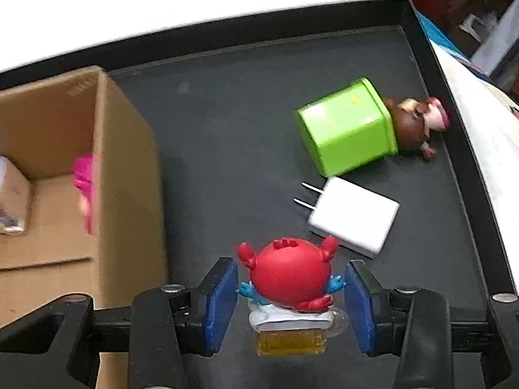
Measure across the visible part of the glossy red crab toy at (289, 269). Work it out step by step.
Actual size: about 2.1 cm
Edges: (289, 238), (291, 309)
Apparent size = sqrt((291 - 289)^2 + (309 - 238)^2) = 71 px
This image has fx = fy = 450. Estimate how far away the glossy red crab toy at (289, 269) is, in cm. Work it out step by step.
Distance from the camera = focal length * actual size / apparent size = 450 * 2.1 / 71 = 13.3 cm
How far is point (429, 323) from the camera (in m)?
0.079
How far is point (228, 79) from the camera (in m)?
0.340
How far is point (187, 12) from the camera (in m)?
0.388
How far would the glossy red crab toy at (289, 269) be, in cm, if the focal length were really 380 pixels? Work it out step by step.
Distance from the camera = focal length * actual size / apparent size = 380 * 2.1 / 71 = 11.2 cm
